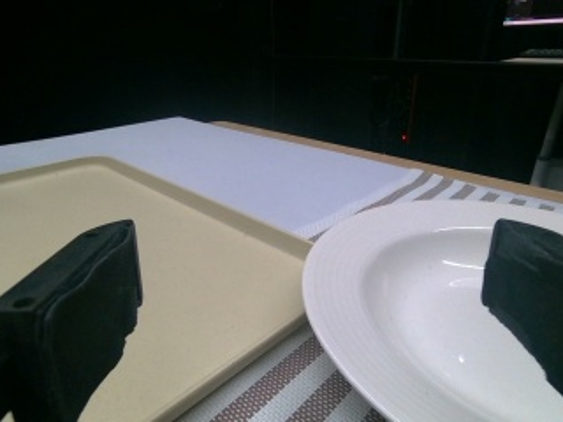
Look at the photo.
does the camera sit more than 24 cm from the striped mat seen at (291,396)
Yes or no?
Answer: no
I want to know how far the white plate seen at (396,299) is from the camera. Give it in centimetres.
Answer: 21.0
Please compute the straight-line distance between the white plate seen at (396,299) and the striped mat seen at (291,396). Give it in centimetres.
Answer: 8.1
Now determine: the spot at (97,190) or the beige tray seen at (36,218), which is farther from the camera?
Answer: spot at (97,190)
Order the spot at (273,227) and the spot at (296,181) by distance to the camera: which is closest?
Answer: spot at (273,227)
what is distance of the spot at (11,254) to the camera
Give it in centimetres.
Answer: 26.7
